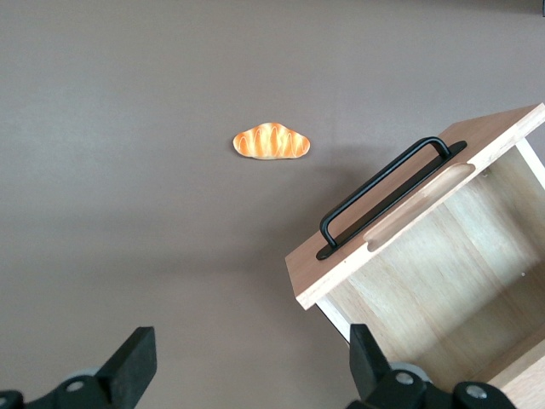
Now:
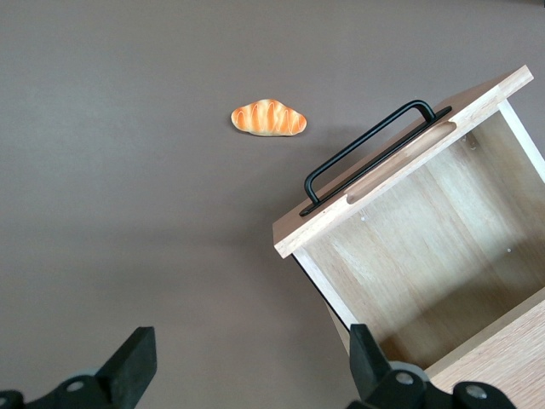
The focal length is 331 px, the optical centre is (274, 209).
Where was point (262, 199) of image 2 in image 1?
[268, 223]
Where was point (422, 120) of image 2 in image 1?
[436, 155]
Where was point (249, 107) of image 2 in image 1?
[251, 132]
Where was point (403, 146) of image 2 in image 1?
[420, 187]
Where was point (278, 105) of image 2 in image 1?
[281, 128]
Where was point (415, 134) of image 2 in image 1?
[431, 172]
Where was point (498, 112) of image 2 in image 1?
[514, 146]
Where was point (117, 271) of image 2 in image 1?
[124, 303]
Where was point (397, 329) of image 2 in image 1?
[415, 357]
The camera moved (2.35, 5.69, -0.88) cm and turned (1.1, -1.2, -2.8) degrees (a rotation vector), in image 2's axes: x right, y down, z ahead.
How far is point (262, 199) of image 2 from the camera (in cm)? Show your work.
Match in image 1: (268, 223)
Lens distortion: small
Without the rotation = (268, 223) rotated by (-1.1, 1.2, 2.8) degrees = (274, 229)
Shift in y = 229 - 199 = 30 px
Pixels from centre = 229 - 209 = 20 px
Depth = (focal length · move down - pixels from centre · move ahead) / shift = (331 · 5.69 - 20 · (-0.88)) / 30 = (1883.39 - (-17.6)) / 30 = 1900.99 / 30 = 63.4 cm
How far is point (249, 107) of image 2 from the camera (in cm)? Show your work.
Match in image 1: (251, 132)
Lens distortion: small
Without the rotation = (251, 132) rotated by (-1.1, 1.2, 2.8) degrees = (262, 138)
Shift in y = 138 - 107 = 31 px
Pixels from centre = 138 - 209 = -71 px
Depth = (focal length · move down - pixels from centre · move ahead) / shift = (331 · 5.69 - (-71) · (-0.88)) / 31 = (1883.39 - 62.48) / 31 = 1820.91 / 31 = 58.7 cm
